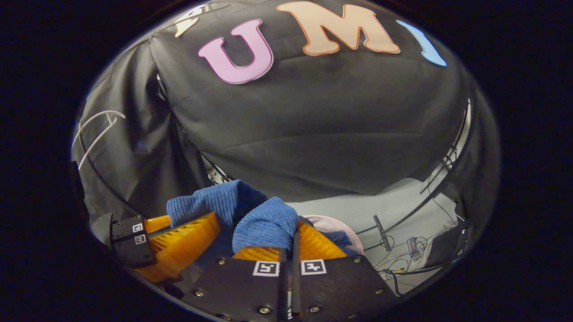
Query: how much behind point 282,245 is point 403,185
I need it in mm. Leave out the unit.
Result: 714
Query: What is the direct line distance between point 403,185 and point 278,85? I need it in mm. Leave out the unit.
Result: 1097
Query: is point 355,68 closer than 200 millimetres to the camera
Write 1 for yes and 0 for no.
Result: 0
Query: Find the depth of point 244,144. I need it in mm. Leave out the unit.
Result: 628
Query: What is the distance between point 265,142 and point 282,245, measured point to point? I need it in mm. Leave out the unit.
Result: 549
